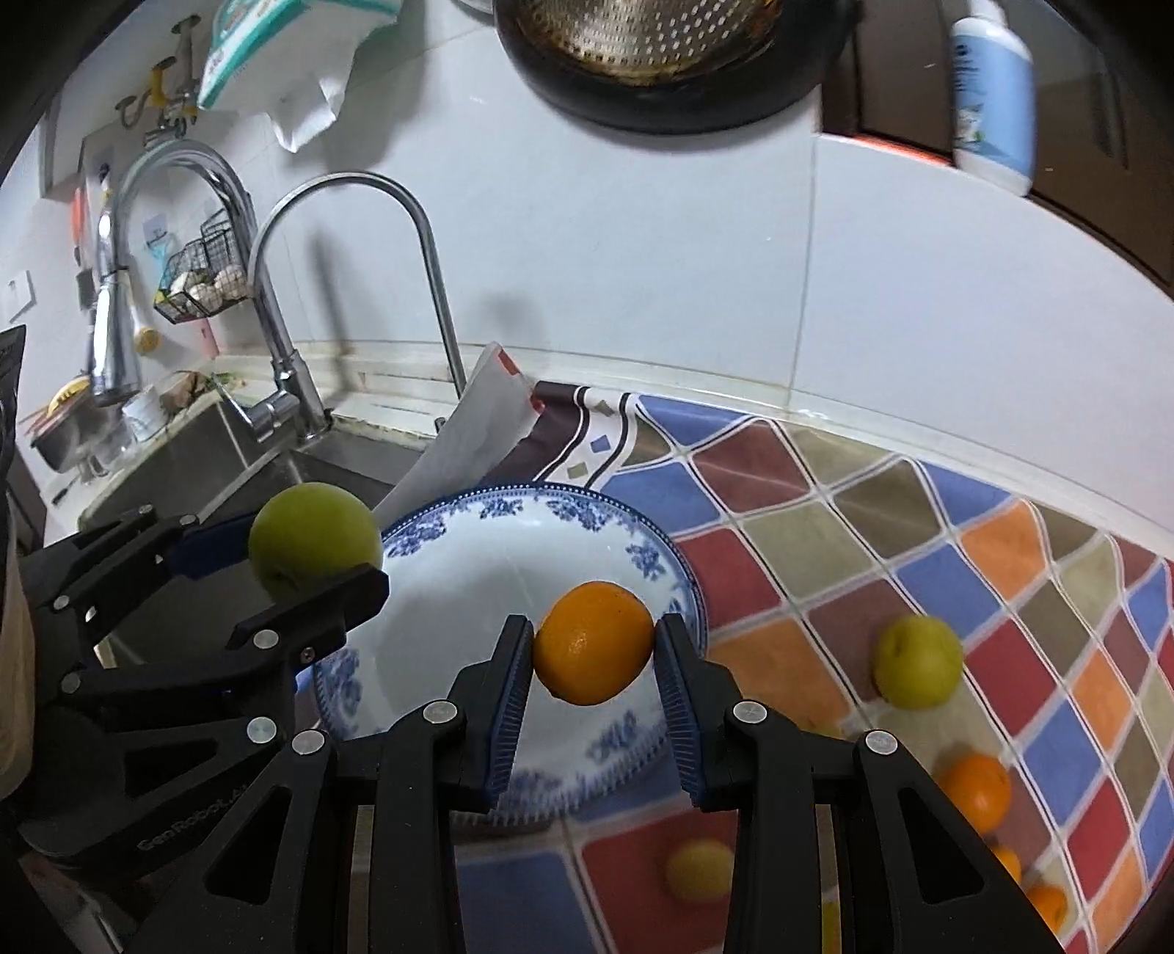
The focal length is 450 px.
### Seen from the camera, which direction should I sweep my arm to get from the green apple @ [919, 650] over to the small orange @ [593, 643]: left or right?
Left

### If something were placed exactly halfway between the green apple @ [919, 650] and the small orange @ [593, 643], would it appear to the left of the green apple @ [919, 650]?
Yes

